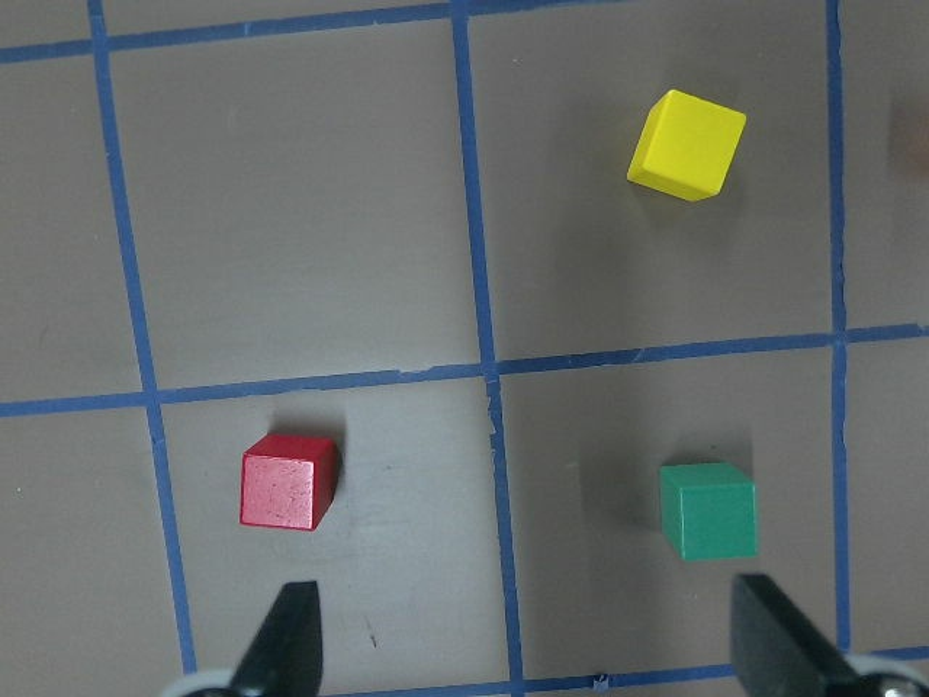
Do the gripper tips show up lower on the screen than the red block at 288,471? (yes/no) yes
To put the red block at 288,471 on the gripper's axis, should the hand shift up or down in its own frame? down
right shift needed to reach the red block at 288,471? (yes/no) no
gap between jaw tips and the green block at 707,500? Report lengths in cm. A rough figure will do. 30 cm
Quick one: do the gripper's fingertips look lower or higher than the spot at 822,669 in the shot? higher
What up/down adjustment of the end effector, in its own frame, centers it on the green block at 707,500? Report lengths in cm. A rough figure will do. down: 7 cm
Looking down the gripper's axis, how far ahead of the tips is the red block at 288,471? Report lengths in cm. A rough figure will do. 26 cm
